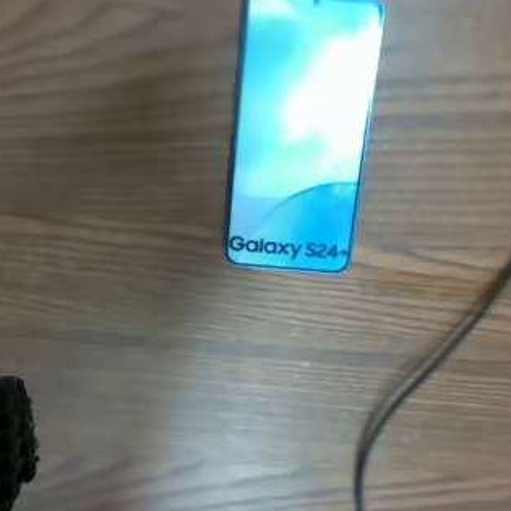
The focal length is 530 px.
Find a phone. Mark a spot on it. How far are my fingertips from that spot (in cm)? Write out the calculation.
Where the fingertips would meet: at (283, 406), depth ≈ 9.5 cm
Phone: at (310, 31), depth ≈ 28.5 cm
Ahead = object depth - fingertip depth = 28.5 - 9.5 = 19.0 cm
Right of the fingertips ≈ 1.3 cm
Down from the fingertips ≈ -13.6 cm
Distance = √(ahead² + right² + down²) = √(19.0² + 1.3² + (-13.6)²) = 23.4 cm
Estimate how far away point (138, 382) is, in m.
0.337
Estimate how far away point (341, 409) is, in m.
0.353
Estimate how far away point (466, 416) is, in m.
0.361
